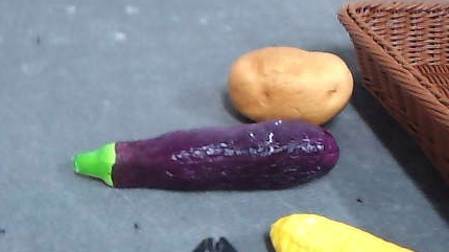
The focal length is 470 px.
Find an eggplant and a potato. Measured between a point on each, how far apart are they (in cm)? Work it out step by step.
Eggplant: pixel (273, 154), depth ≈ 29.4 cm
Potato: pixel (275, 83), depth ≈ 34.2 cm
Offset in the image plane ≈ 5.2 cm
Depth offset = 34.2 - 29.4 = 4.8 cm
Total distance = sqrt(offset in the image plane^2 + depth offset^2) = sqrt(5.2^2 + 4.8^2) = 7.1 cm
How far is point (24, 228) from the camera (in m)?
0.268
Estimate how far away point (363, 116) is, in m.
0.405
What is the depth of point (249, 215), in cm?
29.5
